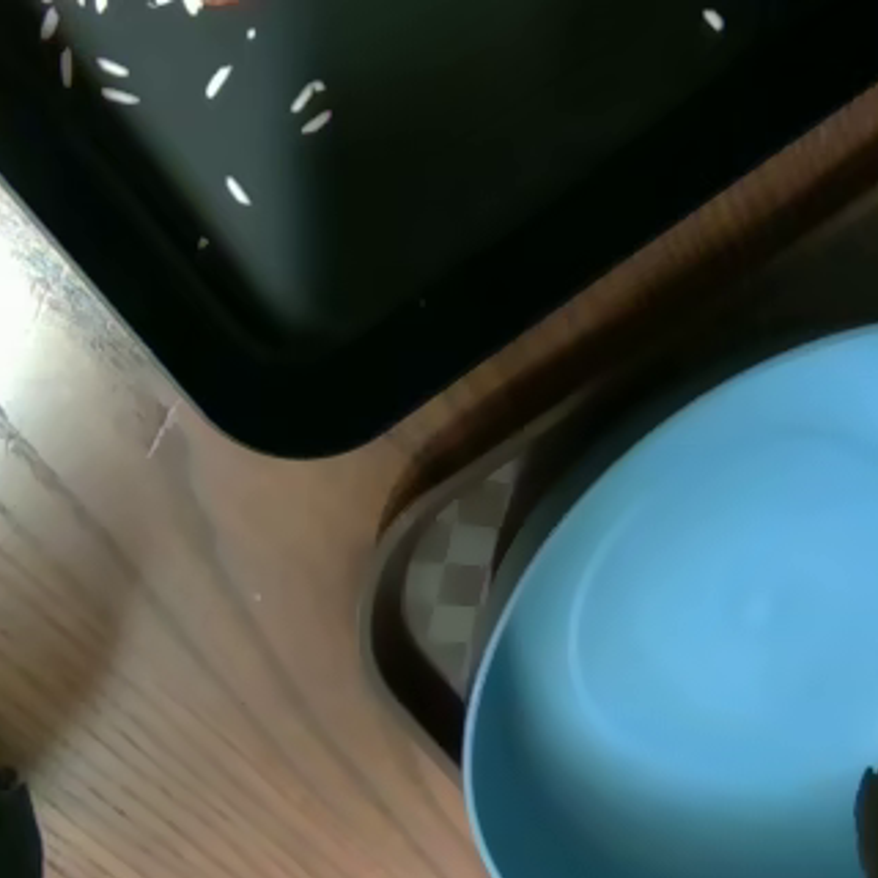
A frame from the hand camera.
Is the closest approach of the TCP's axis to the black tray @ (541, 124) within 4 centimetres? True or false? False.
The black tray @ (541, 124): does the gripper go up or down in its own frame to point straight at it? Up.
